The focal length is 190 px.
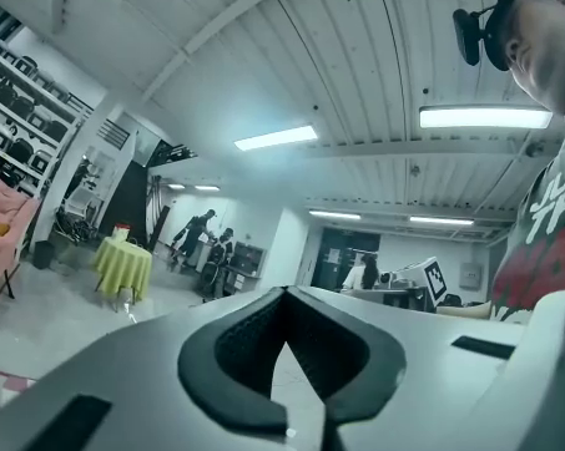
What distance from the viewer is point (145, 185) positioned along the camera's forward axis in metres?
6.412

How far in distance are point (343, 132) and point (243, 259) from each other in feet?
10.862

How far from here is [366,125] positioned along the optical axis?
1.903 metres

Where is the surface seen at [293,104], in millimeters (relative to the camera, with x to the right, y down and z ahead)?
(136, -1410, 1912)

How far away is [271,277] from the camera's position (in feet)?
13.746

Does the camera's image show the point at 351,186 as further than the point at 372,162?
Yes

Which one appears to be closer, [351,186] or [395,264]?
[351,186]

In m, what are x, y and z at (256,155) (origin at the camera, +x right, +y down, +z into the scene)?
(-0.483, -1.290, 3.269)

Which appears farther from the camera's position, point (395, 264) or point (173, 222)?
point (173, 222)

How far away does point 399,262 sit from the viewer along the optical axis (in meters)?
4.655

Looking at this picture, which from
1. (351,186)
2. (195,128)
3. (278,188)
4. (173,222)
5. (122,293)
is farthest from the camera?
(173,222)

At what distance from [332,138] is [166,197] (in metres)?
6.495

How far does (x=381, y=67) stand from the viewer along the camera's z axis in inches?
46.61

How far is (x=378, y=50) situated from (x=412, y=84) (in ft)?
1.502

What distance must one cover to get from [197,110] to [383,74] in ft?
8.350

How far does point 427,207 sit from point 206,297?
4808mm

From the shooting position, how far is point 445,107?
1.015 m

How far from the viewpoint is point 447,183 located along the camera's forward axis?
2.402 meters

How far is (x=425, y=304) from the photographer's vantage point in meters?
0.220

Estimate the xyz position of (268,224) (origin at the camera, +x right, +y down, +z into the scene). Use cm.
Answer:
(-30.8, -1.1, 423.9)

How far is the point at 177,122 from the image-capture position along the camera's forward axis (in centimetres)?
279.3

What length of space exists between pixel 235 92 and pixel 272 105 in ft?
1.629

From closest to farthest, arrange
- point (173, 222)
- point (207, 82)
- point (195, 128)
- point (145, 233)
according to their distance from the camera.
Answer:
1. point (207, 82)
2. point (195, 128)
3. point (145, 233)
4. point (173, 222)
